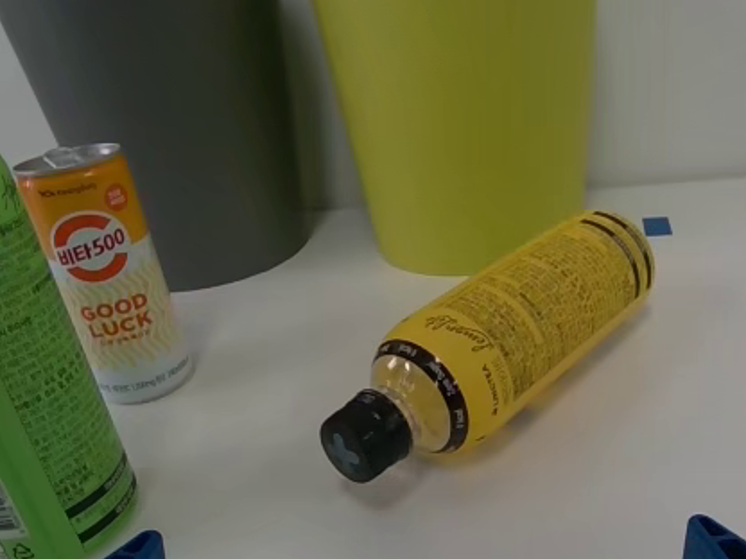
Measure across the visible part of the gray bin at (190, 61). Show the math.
Real size ≈ 16.6 cm
Opposite edges: (50, 128), (287, 102)
Size in the image = √((287 - 50)² + (128 - 102)²) = 238 px
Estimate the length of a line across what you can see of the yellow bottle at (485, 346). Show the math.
Real size ≈ 6.0 cm
Opposite edges: (445, 294), (528, 402)
Size in the image = √((528 - 445)² + (402 - 294)²) = 136 px
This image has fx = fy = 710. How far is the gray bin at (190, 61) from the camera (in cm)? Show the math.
Depth = focal length × real size / size in the image = 710 × 16.6 / 238 = 49.5 cm
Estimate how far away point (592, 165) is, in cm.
60.7
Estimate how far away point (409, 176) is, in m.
0.461
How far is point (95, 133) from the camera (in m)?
0.468
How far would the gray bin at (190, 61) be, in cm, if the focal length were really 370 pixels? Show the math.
Depth = focal length × real size / size in the image = 370 × 16.6 / 238 = 25.8 cm
